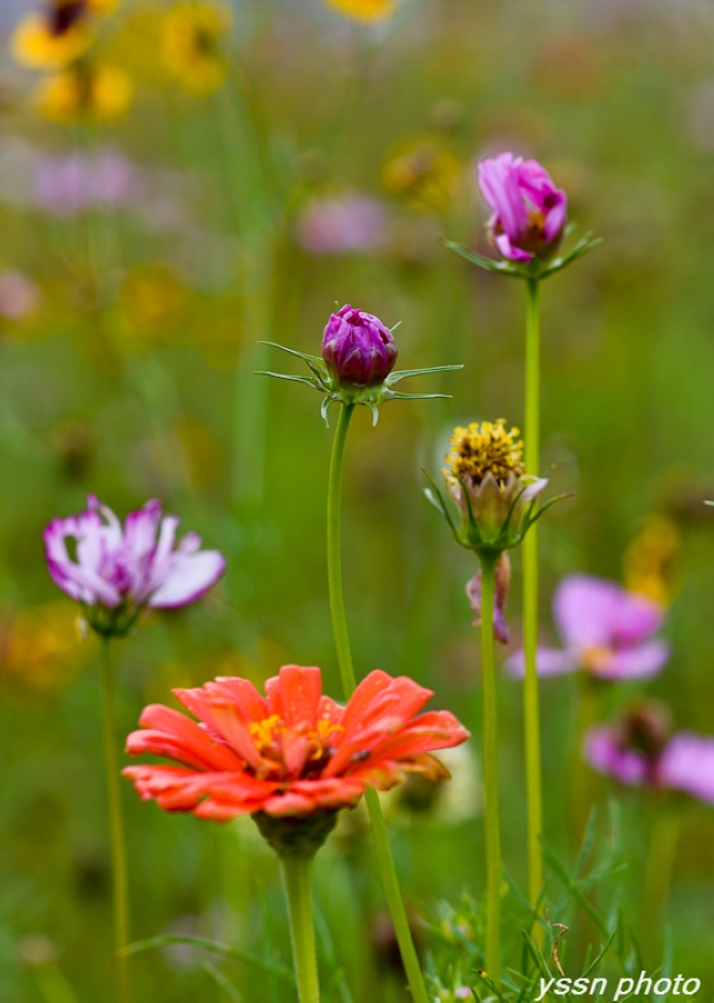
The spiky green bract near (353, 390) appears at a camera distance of 29.8 centimetres.
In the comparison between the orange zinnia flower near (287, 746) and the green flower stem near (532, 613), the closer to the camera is the orange zinnia flower.
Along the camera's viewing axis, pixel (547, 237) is 33.4 centimetres out.
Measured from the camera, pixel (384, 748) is 29.0 centimetres away.
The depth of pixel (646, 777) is 46.4 centimetres.
